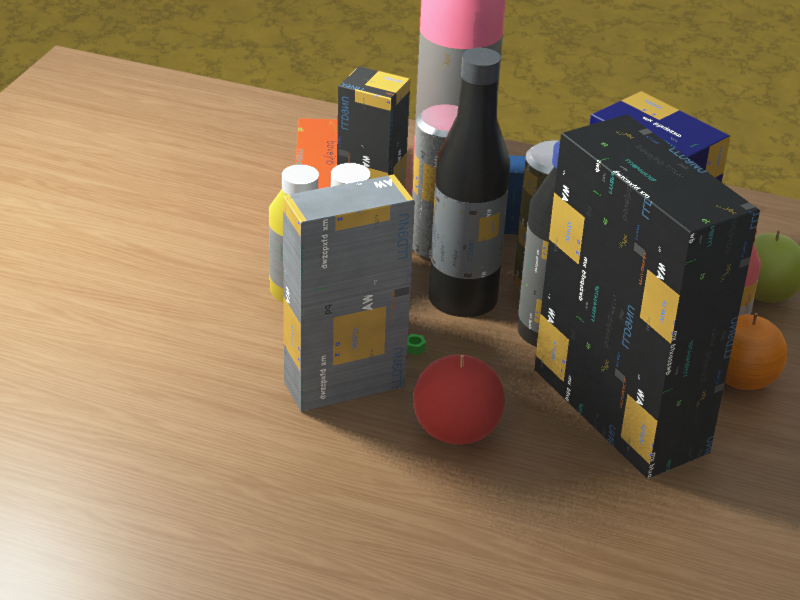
### Can you tell if the surface at 500,27 is more than 1 m away from the camera?
Yep

### From where this photo was taken, how far away is the box at 642,291, in meters? No need to be exact.
1.1

### Does the surface at 377,377 sit beyond the 3 m mark from the camera?
Nope

